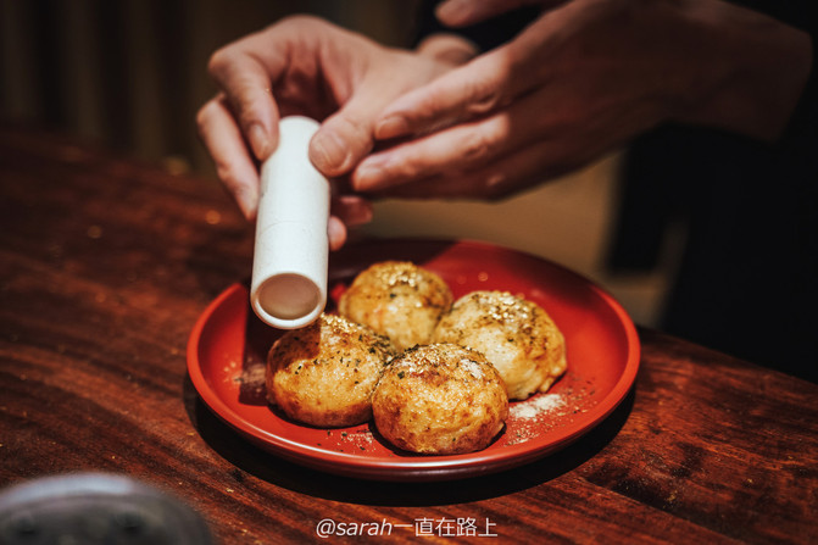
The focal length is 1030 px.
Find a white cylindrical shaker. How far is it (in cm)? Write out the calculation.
Position in the image: (291, 233)
Endpoints: (287, 328), (296, 116)
Size in the image = √((296 − 287)² + (328 − 116)²) = 212 px
Real size ≈ 7.6 cm
Distance = focal length × real size / size in the image = 1030 × 7.6 / 212 = 36.9 cm
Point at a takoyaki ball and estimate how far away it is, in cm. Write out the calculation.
Position in the image: (440, 400)
Endpoints: (372, 401), (507, 400)
Size in the image = √((507 − 372)² + (401 − 400)²) = 135 px
Real size ≈ 4.6 cm
Distance = focal length × real size / size in the image = 1030 × 4.6 / 135 = 35.1 cm
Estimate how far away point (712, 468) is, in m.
0.353
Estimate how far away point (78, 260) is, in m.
0.502
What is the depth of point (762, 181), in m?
0.506
